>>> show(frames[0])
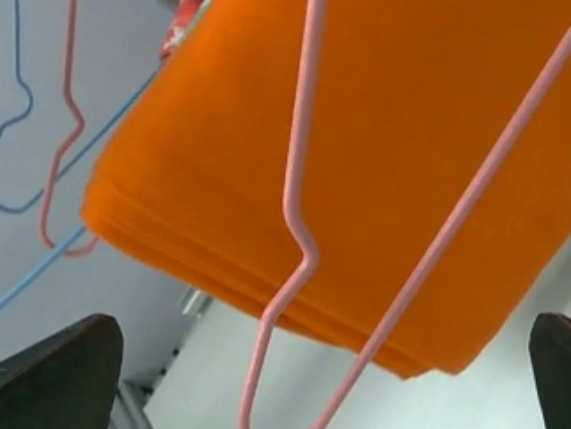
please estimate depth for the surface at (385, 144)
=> approximately 30.4 cm
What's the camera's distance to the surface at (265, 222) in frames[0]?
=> approximately 28.6 cm
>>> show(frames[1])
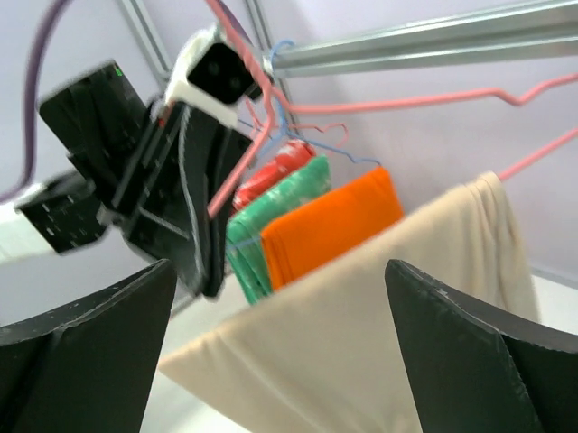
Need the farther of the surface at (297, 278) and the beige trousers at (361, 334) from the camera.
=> the surface at (297, 278)
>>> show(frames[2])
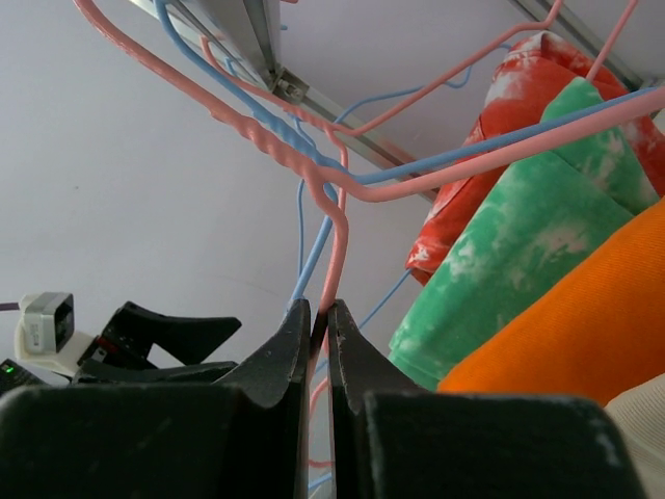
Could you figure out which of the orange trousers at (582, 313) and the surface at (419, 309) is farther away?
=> the surface at (419, 309)
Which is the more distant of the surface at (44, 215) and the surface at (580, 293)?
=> the surface at (44, 215)
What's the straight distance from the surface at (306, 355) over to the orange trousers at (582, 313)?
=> approximately 14.8 cm
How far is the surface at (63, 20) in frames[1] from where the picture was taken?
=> approximately 63.8 cm
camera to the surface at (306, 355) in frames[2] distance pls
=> approximately 9.7 cm
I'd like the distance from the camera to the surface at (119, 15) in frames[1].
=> approximately 68.1 cm
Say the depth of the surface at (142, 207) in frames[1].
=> approximately 22.6 cm
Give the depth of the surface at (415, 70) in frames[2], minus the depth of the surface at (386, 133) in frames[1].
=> -19.3 cm
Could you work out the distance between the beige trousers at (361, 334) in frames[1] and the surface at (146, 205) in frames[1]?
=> approximately 17.5 cm
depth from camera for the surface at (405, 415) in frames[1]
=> approximately 30.9 cm
